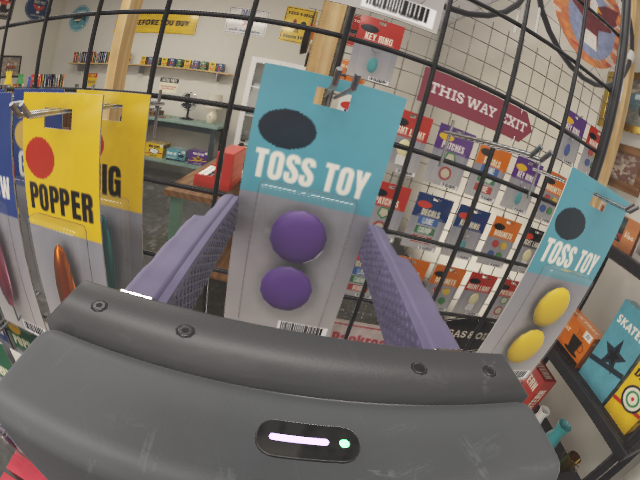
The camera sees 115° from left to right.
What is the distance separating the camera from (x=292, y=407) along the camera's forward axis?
5.6 centimetres

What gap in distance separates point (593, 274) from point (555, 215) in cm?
9.0

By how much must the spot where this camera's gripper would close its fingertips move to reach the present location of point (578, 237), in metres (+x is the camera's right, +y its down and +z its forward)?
(0.211, 0.007, -0.019)

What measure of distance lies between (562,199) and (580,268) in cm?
7.4

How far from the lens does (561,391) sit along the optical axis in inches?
46.21

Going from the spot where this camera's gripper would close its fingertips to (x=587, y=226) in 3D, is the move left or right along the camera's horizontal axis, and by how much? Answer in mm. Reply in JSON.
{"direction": "right", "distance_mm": 218}

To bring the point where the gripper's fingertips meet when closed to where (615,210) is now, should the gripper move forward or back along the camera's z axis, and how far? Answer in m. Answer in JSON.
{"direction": "back", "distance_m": 0.029}

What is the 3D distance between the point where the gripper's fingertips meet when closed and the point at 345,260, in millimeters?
45

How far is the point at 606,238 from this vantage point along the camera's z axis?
0.19 meters

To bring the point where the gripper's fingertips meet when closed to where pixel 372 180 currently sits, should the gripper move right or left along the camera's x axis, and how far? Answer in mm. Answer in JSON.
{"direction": "right", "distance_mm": 47}

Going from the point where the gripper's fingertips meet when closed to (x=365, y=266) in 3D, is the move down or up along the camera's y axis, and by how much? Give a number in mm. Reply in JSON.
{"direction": "down", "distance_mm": 25}

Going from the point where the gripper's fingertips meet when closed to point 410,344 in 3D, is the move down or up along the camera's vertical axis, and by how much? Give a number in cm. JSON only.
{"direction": "down", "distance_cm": 4.8}

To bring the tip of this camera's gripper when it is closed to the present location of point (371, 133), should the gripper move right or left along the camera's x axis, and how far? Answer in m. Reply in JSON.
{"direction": "right", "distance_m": 0.045}

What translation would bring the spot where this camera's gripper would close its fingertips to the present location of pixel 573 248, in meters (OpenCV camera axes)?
(0.209, 0.015, -0.015)

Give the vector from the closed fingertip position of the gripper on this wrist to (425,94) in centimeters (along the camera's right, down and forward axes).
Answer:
(9.8, -10.9, 2.3)

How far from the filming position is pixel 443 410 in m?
0.06

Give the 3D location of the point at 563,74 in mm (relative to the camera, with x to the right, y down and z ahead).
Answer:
(1610, -1094, 1471)

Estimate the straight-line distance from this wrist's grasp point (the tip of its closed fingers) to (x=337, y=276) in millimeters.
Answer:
52

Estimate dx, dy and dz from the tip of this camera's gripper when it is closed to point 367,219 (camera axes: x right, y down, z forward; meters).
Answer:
(0.045, -0.005, 0.008)

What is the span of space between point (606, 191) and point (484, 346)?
16.1 cm
